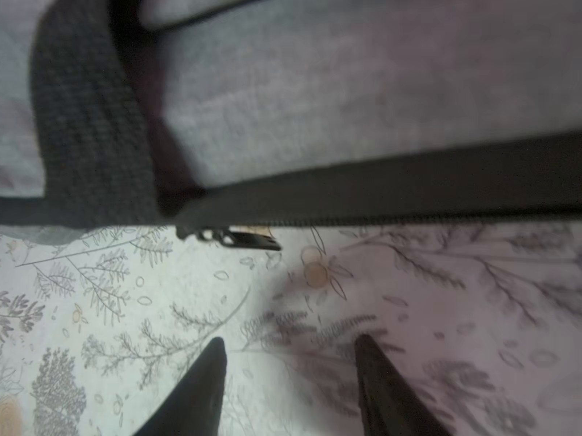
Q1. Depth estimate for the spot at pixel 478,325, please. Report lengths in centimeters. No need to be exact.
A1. Approximately 9 cm.

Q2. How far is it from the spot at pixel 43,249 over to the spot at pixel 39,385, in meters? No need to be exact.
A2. Close to 0.09 m.

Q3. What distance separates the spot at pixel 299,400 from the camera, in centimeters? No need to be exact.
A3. Its depth is about 11 cm.

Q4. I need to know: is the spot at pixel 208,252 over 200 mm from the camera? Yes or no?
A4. no

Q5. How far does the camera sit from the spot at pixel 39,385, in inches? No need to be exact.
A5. It's about 7 in away.

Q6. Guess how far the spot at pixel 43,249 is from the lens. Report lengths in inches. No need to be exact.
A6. About 8 in from the camera.

